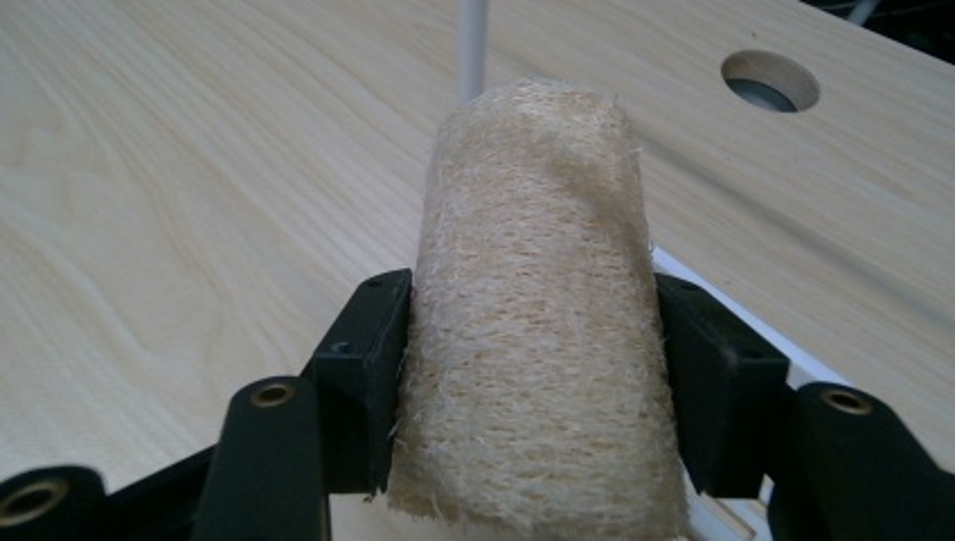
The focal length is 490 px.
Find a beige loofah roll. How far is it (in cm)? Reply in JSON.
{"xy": [534, 447], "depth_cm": 7.0}
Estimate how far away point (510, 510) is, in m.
0.07
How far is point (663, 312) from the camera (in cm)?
8.8
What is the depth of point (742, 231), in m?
0.20
